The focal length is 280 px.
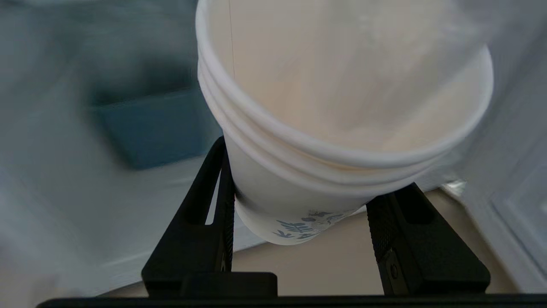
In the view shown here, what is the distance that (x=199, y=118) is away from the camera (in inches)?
9.58

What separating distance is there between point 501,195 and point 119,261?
302mm

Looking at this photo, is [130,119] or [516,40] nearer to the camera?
[516,40]

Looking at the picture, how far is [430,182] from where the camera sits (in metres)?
0.292

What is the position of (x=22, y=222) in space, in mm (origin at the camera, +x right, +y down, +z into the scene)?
(-143, 39, 155)

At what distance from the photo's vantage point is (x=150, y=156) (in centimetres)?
25.8

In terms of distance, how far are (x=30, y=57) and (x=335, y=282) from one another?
0.280 metres

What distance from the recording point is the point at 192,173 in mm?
274

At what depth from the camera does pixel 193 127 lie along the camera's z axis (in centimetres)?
24.5

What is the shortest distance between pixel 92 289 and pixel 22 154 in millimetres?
134

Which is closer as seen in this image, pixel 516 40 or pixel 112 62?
pixel 516 40

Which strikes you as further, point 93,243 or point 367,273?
point 367,273

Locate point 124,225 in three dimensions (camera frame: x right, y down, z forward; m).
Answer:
(-0.128, 0.061, 0.235)

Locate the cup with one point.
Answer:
(342, 107)

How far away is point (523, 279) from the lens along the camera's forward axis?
9.12 inches

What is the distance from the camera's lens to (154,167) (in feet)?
0.886

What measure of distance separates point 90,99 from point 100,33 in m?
0.054

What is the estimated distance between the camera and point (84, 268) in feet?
0.665
